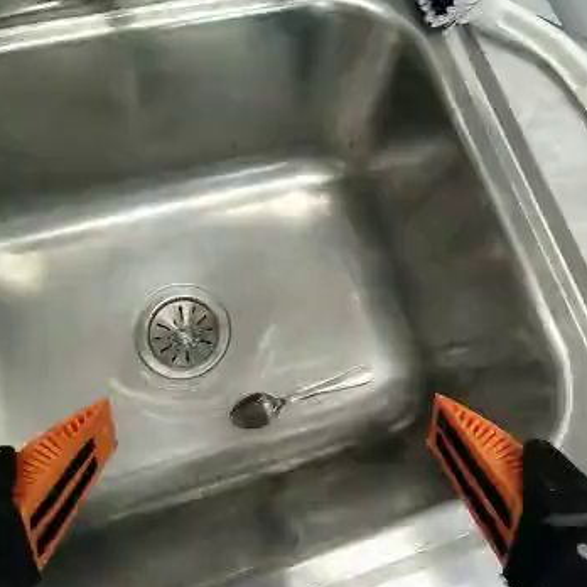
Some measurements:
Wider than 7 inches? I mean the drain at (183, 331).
No.
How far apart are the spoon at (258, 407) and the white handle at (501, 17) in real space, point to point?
16.7 inches.
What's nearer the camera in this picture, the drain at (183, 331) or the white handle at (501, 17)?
The white handle.
